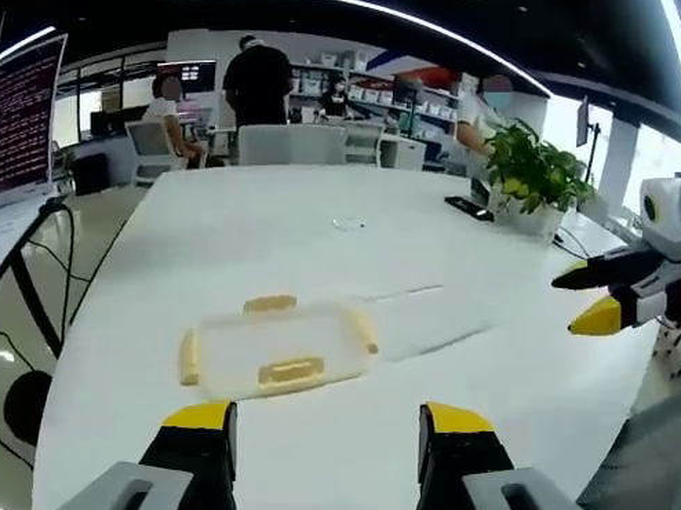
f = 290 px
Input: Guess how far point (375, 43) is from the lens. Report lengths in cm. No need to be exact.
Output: Approx. 457 centimeters
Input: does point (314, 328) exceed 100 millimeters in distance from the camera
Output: Yes
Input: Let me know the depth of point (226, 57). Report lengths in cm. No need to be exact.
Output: Approx. 407 centimeters
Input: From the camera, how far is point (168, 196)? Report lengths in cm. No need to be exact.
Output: Approx. 68 centimeters
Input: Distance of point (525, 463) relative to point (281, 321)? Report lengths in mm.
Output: Approx. 311 millimeters
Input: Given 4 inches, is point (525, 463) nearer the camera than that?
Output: No
